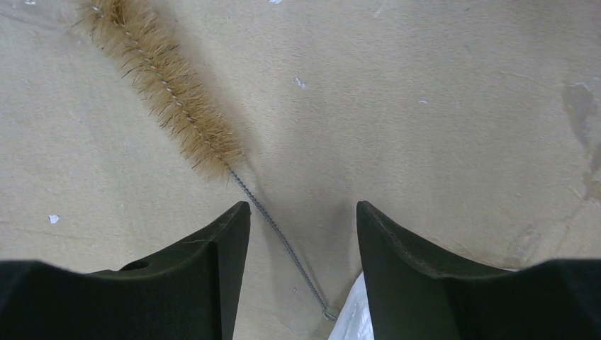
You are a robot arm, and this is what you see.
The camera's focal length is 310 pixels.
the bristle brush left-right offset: Left 7.8 cm
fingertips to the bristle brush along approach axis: 5.3 cm
